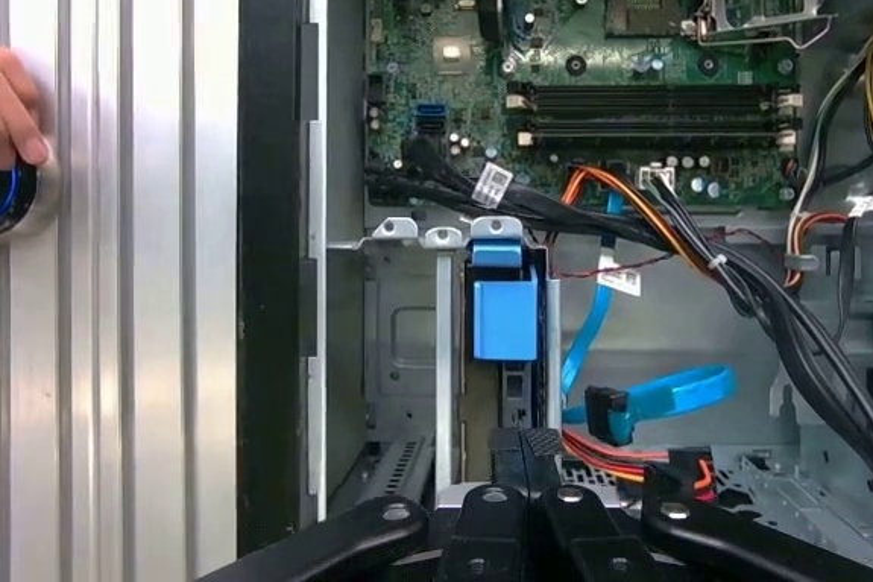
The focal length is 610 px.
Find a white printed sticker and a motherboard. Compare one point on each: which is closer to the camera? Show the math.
White printed sticker: at (494, 183), depth ~ 27.2 cm
Motherboard: at (579, 8), depth ~ 34.4 cm
Depths: 27.2 < 34.4
Closer to the camera: white printed sticker
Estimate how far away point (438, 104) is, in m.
0.339
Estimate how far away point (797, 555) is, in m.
0.098
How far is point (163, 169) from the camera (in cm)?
37.1
